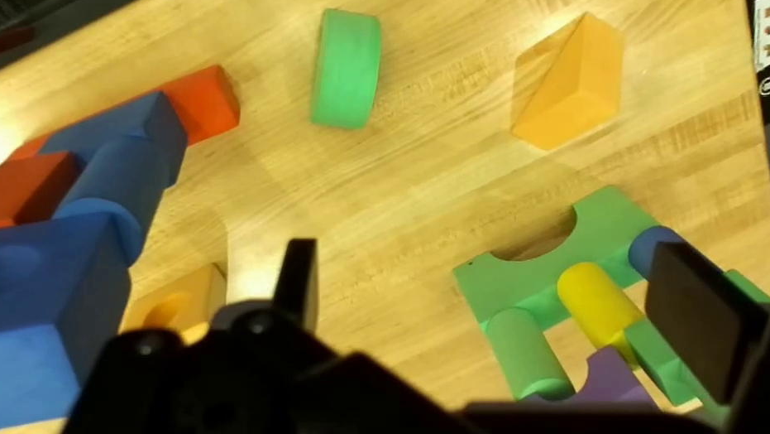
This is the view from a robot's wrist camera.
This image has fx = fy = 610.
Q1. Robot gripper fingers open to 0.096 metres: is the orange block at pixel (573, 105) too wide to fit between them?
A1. No.

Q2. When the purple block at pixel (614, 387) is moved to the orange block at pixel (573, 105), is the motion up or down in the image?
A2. Up.

